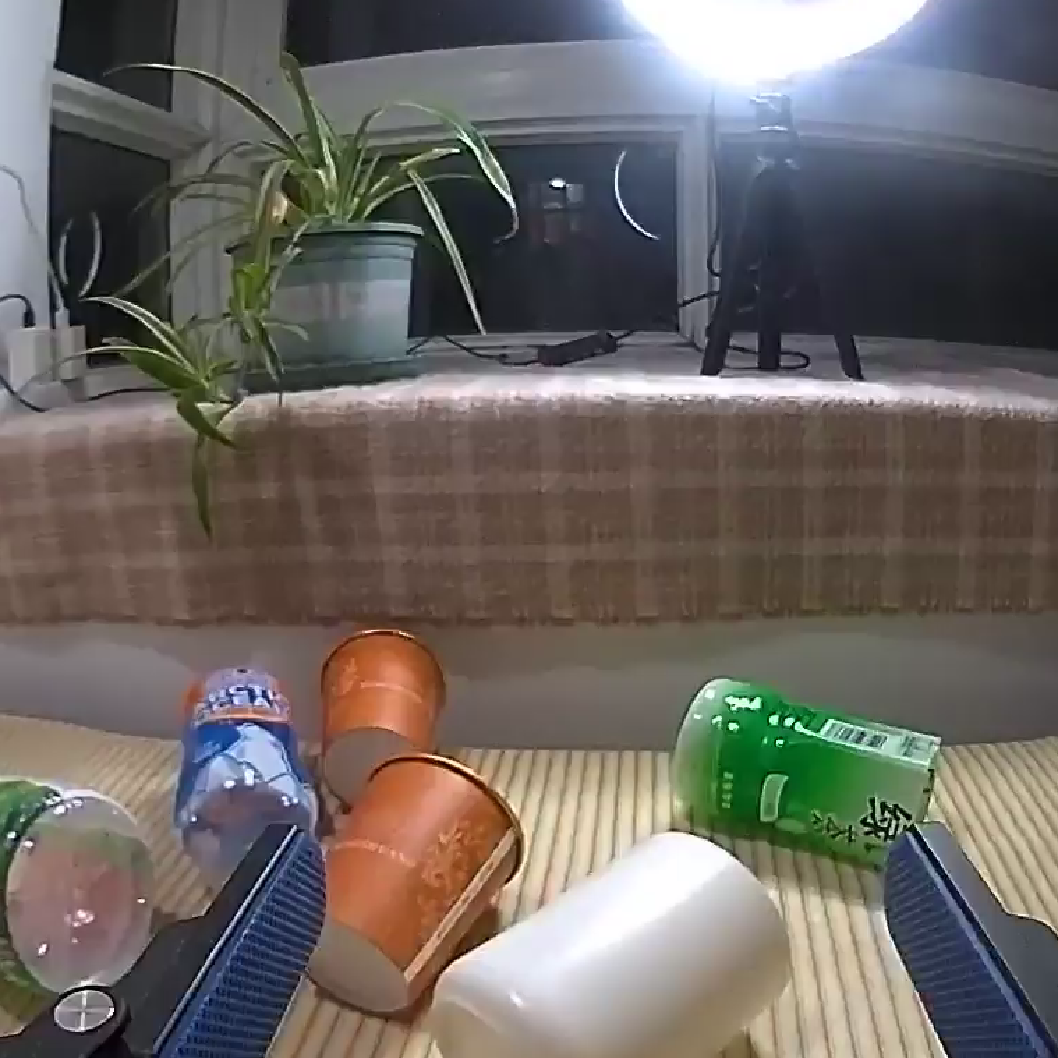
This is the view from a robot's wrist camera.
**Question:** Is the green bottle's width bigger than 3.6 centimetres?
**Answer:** Yes

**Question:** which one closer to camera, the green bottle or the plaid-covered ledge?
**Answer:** The green bottle

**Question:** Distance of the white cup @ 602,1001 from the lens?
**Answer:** Approximately 21.2 centimetres

